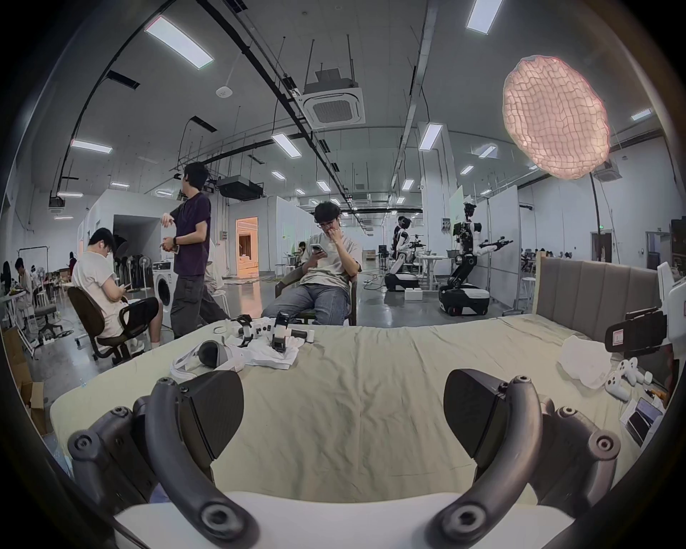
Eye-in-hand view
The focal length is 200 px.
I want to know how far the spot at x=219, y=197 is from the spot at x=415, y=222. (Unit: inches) Approximately 291.7 inches.
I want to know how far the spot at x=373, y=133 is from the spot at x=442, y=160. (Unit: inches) Approximately 93.7 inches.
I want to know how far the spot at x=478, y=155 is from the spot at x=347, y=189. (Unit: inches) Approximately 209.9 inches.
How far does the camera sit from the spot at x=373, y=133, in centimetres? Approximately 552.1 centimetres.
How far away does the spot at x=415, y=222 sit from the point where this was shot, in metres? Approximately 7.052 metres.
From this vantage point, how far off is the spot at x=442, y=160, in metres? Approximately 5.194 metres.
